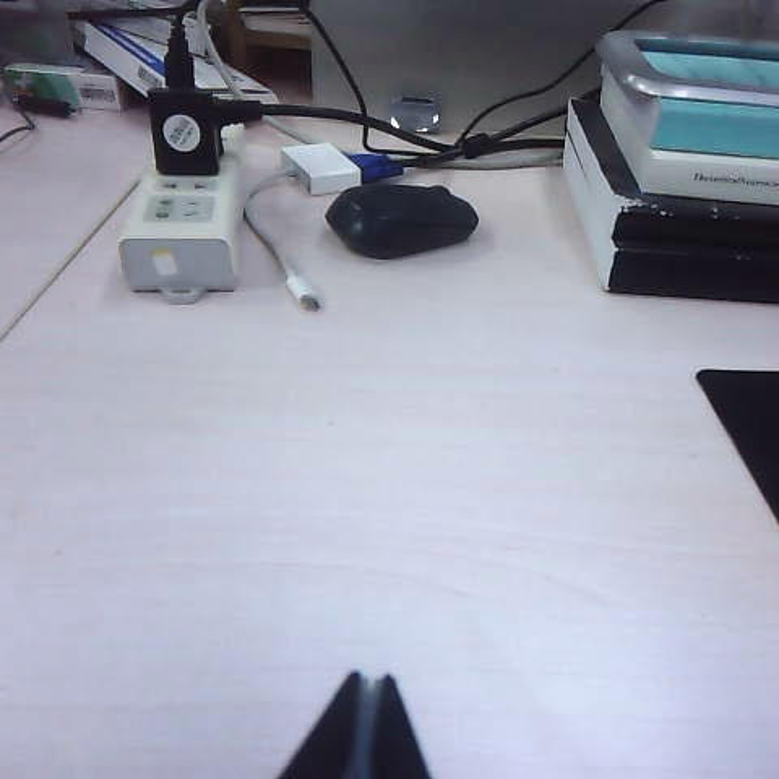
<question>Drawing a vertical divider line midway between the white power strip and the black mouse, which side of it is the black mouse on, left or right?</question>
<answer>right</answer>
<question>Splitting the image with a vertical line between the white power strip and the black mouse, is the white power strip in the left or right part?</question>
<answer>left</answer>
